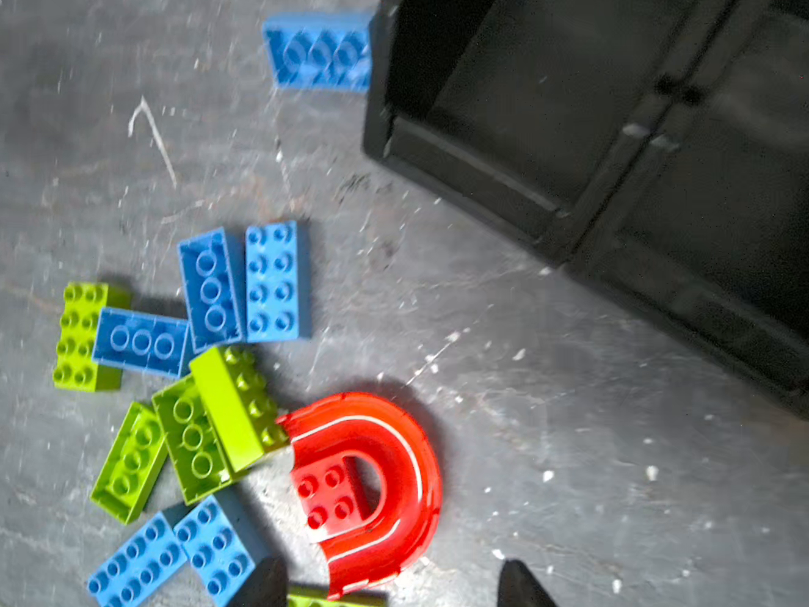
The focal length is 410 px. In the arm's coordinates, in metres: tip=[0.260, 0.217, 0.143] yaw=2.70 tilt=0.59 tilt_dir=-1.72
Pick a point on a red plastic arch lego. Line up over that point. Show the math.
Red plastic arch lego: at (403, 460)
Where the gripper would land: (435, 468)
Offset right in the image ≈ -0.017 m
Offset up in the image ≈ 0.003 m
Image right, in the arm's axes = (cos(yaw), sin(yaw)) = (cos(2.70), sin(2.70)) = (-0.904, 0.427)
Image up, in the arm's axes = (-sin(yaw), cos(yaw)) = (-0.427, -0.904)
Move = offset right × image right + offset up × image up = -0.017 × (-0.904, 0.427) + 0.003 × (-0.427, -0.904) = (0.014, -0.010) m
New position = tip + move = (0.260, 0.217) + (0.014, -0.010) = (0.274, 0.207) m
Length of the move = √(0.014² + (-0.010)²) = 0.017 m
Already lined up (within 0.02 m)? 0.017 < 0.02, so yes
